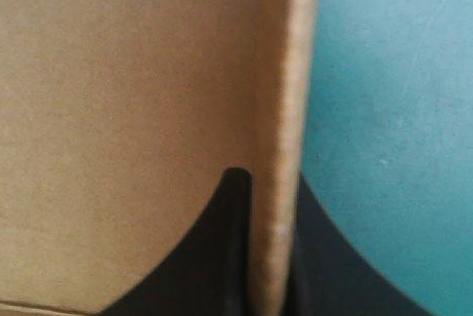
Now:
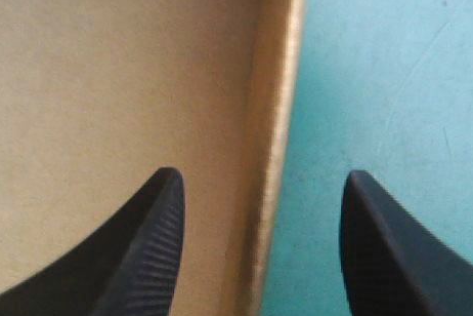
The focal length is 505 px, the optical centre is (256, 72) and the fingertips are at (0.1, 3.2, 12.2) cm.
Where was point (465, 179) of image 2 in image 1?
out of view
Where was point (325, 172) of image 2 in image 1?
[342, 119]
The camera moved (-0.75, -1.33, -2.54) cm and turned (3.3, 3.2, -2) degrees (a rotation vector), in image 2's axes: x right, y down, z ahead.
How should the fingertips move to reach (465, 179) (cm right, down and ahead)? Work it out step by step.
Match in image 1: out of view, so can't triangulate
Estimated depth: about 21.4 cm
Right of the camera = (x - centre x) * depth / focal length = (465 - 256) * 21.4 / 505 = 8.9 cm
Down from the camera = (y - centre y) * depth / focal length = (179 - 72) * 21.4 / 505 = 4.5 cm
From the fingertips = (right, down, depth) - fingertips = (8.9, 4.5, 21.4) - (0.1, 3.2, 12.2) = (8.8, 1.3, 9.2) cm
If I closed now, would that point be between the fingertips? no
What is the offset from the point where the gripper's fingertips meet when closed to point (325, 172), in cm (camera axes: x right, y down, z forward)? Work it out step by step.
Match in image 1: (342, 119)
Lens distortion: small
With the camera's turn undone = (342, 119) rotated by (-3.3, -3.2, 2) degrees = (312, 151)
Disparity in y = 151 - 172 = -21 px
Pixels from centre = 151 - 72 = 79 px
Depth = (focal length * move down - pixels from centre * move ahead) / disparity = (505 * (-1.33) - 79 * (-2.54)) / (-21) = (-671.65 - (-200.66)) / (-21) = -470.99 / (-21) = 22.4 cm
Right of the camera = (x - centre x) * depth / focal length = (325 - 256) * 22.4 / 505 = 3.1 cm
Down from the camera = (y - centre y) * depth / focal length = (172 - 72) * 22.4 / 505 = 4.4 cm
From the fingertips = (right, down, depth) - fingertips = (3.1, 4.4, 22.4) - (0.1, 3.2, 12.2) = (3.0, 1.2, 10.2) cm
If I closed now, would that point be between the fingertips? no
